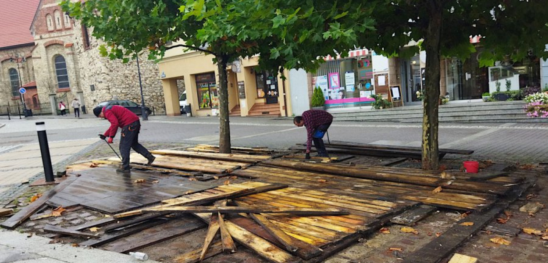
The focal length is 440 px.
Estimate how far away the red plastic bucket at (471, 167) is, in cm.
712.9
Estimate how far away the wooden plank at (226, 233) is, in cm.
448.4
